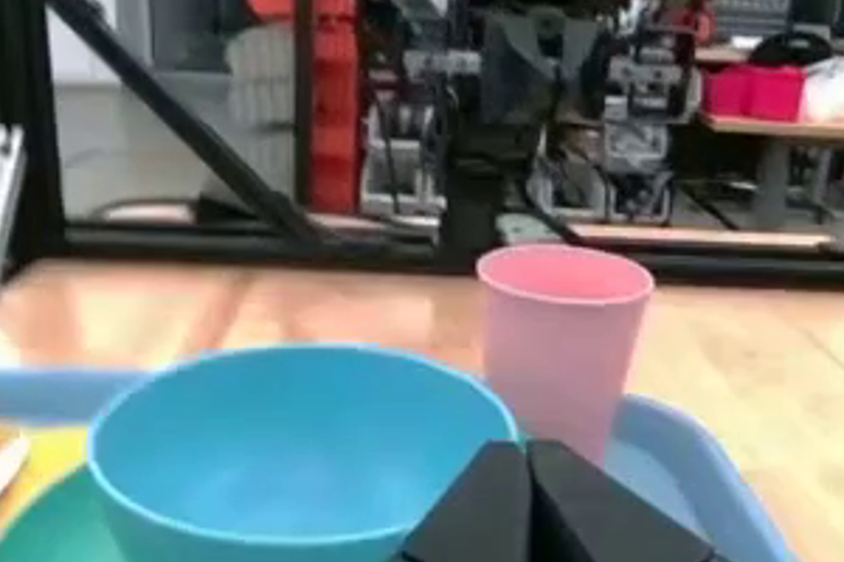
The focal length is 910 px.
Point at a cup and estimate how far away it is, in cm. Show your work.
Pixel: (566, 380)
Edges: (485, 326), (628, 366)
Apparent size = sqrt((628 - 485)**2 + (366 - 326)**2) = 148 px
Actual size ~ 6.8 cm
Depth = focal length * actual size / apparent size = 910 * 6.8 / 148 = 41.8 cm
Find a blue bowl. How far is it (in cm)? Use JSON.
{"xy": [277, 456], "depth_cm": 37.9}
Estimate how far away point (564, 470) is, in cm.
9.6
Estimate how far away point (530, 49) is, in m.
0.537
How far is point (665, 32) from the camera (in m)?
0.562
